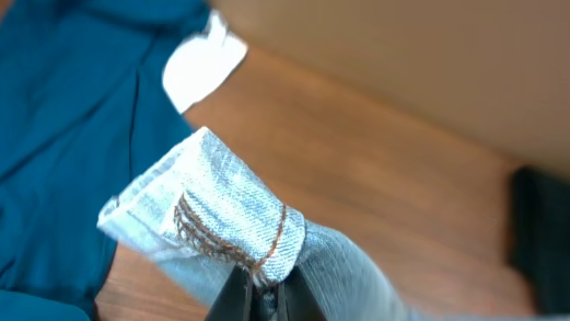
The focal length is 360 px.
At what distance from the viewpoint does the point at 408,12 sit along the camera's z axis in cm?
50.0

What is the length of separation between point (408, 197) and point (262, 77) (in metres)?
0.329

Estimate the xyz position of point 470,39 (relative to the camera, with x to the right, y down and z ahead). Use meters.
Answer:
(0.266, -0.173, 0.514)

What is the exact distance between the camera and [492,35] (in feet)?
1.634

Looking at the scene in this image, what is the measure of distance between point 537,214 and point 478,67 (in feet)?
0.984

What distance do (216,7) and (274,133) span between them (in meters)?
0.234

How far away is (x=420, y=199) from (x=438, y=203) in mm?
35

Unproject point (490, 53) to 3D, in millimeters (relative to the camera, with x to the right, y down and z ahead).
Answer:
(301, -157, 526)

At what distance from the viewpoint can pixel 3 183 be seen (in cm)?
41.2

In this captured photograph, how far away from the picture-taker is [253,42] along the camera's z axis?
641mm

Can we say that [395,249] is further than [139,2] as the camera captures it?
Yes

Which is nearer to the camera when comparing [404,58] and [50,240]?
[50,240]

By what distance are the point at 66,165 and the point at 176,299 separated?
22.1 cm

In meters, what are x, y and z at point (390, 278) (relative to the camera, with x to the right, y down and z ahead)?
(0.161, 0.182, 0.557)

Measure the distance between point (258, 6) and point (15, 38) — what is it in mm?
363

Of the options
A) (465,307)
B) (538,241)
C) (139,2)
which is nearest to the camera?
(139,2)

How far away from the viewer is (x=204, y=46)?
0.567 metres

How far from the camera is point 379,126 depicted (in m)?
0.657

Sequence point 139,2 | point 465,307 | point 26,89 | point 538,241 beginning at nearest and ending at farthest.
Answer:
1. point 26,89
2. point 139,2
3. point 465,307
4. point 538,241

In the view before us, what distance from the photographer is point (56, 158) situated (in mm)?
436

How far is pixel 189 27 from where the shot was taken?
53.9 centimetres

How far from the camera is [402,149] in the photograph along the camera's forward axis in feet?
2.145

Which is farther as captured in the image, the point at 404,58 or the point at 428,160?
the point at 428,160
